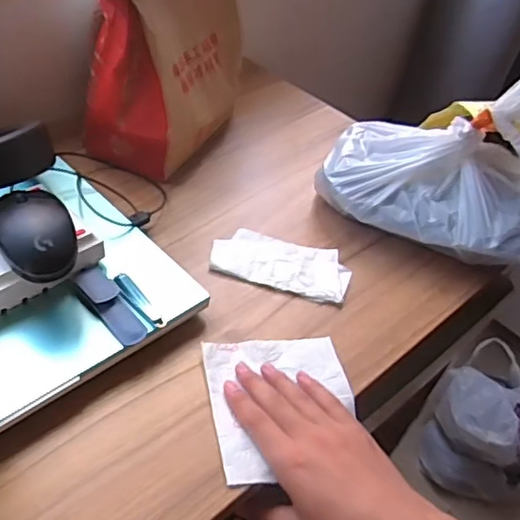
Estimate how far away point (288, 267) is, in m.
0.567
